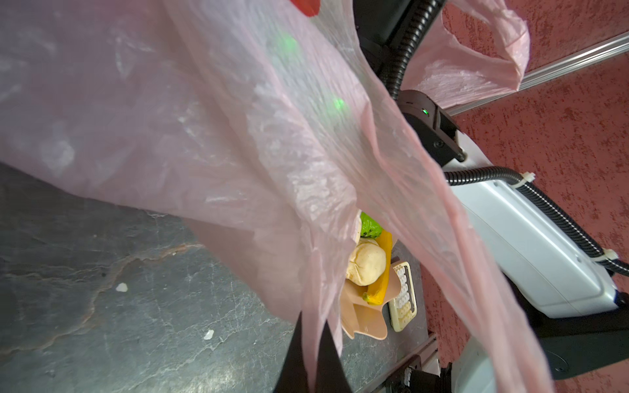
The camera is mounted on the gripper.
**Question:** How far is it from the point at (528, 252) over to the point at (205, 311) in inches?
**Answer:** Estimated: 11.1 inches.

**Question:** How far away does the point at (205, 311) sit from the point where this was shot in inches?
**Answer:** Around 7.8 inches.

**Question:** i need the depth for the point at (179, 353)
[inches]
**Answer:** That's 7.0 inches.

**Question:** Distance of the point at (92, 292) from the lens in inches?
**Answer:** The depth is 5.8 inches.

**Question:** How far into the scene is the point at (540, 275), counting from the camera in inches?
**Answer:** Close to 7.4 inches.

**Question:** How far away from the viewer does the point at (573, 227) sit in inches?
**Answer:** 7.1 inches.

